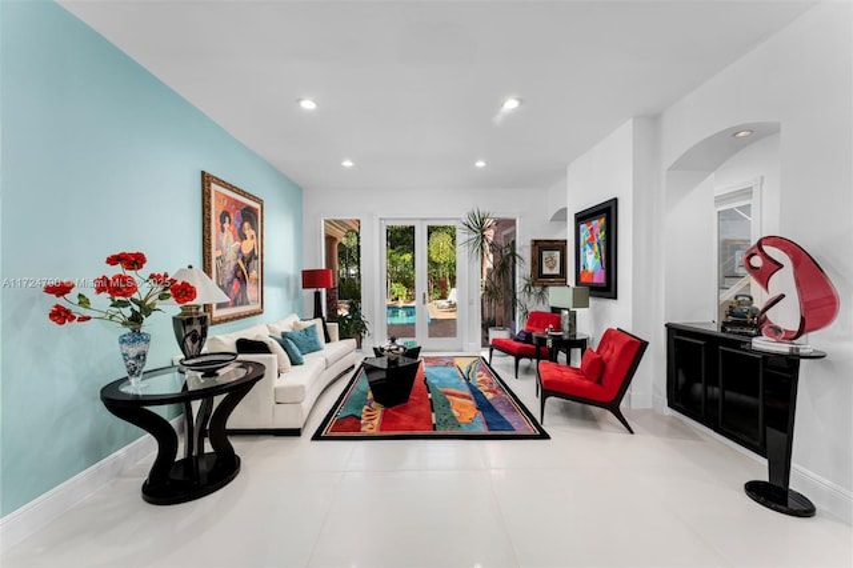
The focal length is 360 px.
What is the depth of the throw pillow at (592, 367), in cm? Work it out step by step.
Opposite edges: (592, 348), (592, 382)
Actual size ~ 30.7 cm
Size in the image = 382 - 348 = 34 px
Depth = focal length * actual size / size in the image = 360 * 30.7 / 34 = 325.1 cm
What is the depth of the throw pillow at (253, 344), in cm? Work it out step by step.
Opposite edges: (235, 346), (268, 346)
Actual size ~ 29.4 cm
Size in the image = 268 - 235 = 33 px
Depth = focal length * actual size / size in the image = 360 * 29.4 / 33 = 320.7 cm
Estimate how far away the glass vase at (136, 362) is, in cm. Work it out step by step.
Opposite edges: (135, 330), (135, 387)
Actual size ~ 34.5 cm
Size in the image = 387 - 330 = 57 px
Depth = focal length * actual size / size in the image = 360 * 34.5 / 57 = 217.9 cm
